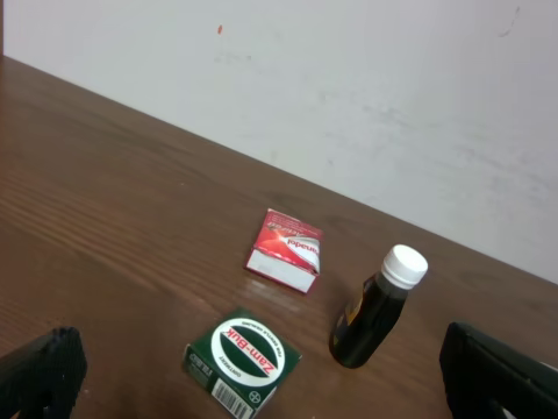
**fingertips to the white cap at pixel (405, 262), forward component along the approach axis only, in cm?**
16.2 cm

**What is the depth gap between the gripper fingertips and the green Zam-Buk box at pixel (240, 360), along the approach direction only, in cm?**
11.6 cm

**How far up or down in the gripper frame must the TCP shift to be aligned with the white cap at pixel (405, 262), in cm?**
8.4 cm down

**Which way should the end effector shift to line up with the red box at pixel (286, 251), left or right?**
Right

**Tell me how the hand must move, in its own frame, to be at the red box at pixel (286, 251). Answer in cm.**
3.1 cm right / 12.8 cm down / 24.6 cm forward

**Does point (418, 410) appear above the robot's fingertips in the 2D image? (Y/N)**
N

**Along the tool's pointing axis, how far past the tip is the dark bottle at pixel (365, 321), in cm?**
15.9 cm

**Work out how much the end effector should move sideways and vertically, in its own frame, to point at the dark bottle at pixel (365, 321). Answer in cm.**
8.8 cm right / 13.9 cm down

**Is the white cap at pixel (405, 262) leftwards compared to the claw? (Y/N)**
N

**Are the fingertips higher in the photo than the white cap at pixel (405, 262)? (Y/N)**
N

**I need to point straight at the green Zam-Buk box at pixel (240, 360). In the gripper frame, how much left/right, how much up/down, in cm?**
1.0 cm left / 13.3 cm down

